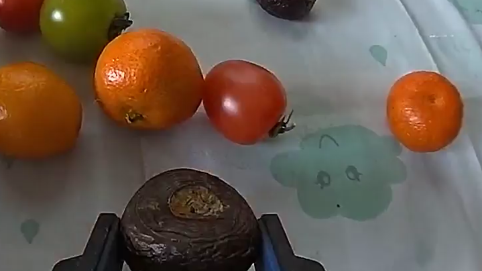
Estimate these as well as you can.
Input: need width of the red tomato at (x=245, y=100)
Use cm.
Output: 3.1 cm
Input: Could you tell me how far apart the dark wrinkled fruit at (x=190, y=232) and the red tomato at (x=245, y=100) really are, in cm?
Output: 5.7 cm
